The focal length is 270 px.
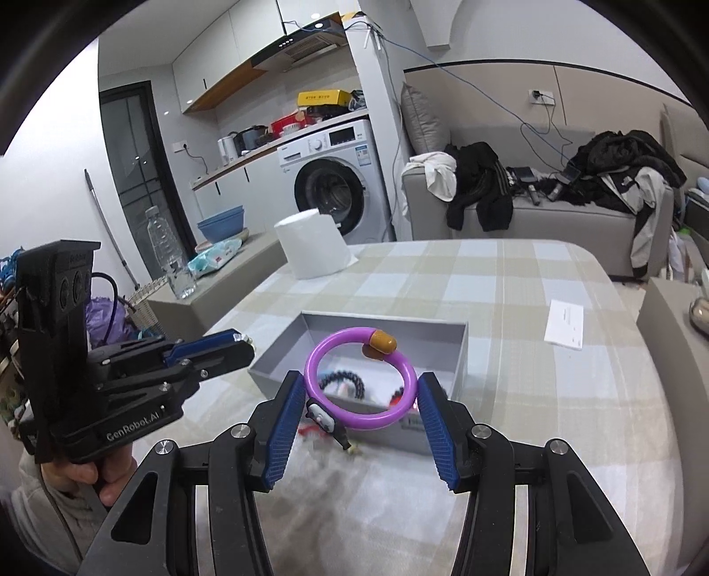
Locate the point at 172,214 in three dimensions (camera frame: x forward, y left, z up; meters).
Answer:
(1.851, 1.655, 0.810)

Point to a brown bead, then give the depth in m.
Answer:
(382, 341), 0.127 m

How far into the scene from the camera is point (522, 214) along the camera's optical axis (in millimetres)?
921

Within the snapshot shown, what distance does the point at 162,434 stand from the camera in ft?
0.832

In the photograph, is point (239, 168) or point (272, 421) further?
point (239, 168)

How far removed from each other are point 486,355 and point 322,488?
207 millimetres

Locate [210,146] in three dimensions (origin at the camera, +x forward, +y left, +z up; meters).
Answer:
(1.970, 1.454, 1.529)

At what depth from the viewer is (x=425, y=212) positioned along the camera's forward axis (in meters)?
1.123

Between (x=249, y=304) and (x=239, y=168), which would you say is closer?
(x=249, y=304)

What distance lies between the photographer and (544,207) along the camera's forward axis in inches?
34.87

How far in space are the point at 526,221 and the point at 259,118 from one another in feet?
7.351

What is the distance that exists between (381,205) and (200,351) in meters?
1.398

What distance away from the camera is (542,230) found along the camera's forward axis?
35.85 inches

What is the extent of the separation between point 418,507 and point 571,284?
0.367 metres

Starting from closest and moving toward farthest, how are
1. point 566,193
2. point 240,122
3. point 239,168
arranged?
point 566,193
point 239,168
point 240,122

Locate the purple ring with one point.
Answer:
(362, 379)

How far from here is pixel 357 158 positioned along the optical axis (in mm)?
1271

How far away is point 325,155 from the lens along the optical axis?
130.4cm

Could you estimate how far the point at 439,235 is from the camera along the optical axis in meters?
1.154
